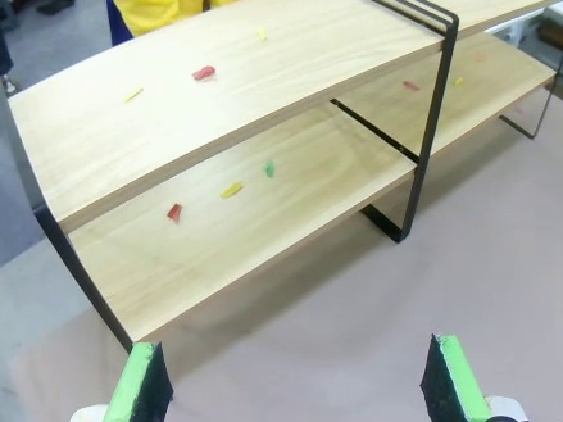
**Question:** camera-to-point at (26, 4) minus camera-to-point at (455, 153) in inches? Return JSON.
**Answer:** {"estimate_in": 111.7}

**Question:** The point at (230, 139) is how far from the camera in inches? Return JSON.
**Answer:** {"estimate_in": 13.5}

**Question:** At what distance from the camera does the point at (287, 141) appear in inches? Return JSON.
**Answer:** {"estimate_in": 23.8}

**Question:** Which is further off, the point at (417, 101) or the point at (35, 51)? Return JSON.
**Answer:** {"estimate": "point at (35, 51)"}

**Question:** Give the 3D distance separating the point at (417, 101) and the point at (26, 4). Use inches. Return JSON.
**Answer:** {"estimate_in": 171.9}

**Question:** Compute the depth of the point at (286, 132) in camera coordinates. Use inches. Return JSON.
**Answer:** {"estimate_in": 24.3}

**Question:** Based on this photo, what's the distance between the point at (287, 141) and the point at (230, 139) in inches? Return JSON.
**Answer:** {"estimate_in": 10.6}

